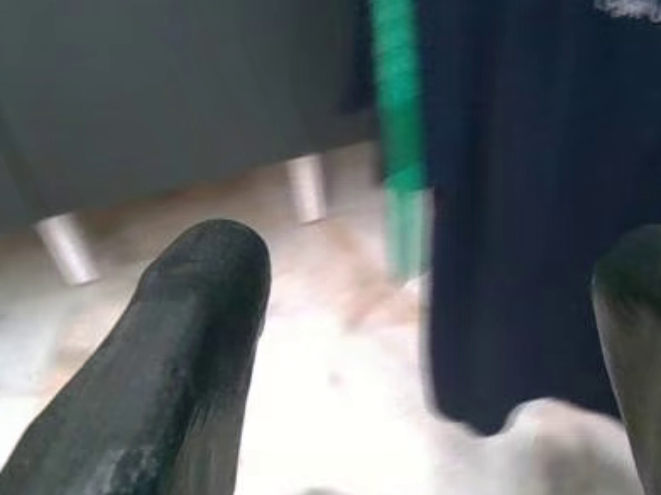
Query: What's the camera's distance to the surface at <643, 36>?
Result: 0.391 m
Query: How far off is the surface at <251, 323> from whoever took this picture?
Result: 0.094 m
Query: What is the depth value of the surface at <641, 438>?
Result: 0.086 m
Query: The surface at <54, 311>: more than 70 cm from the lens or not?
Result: yes
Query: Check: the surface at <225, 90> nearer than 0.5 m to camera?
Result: no
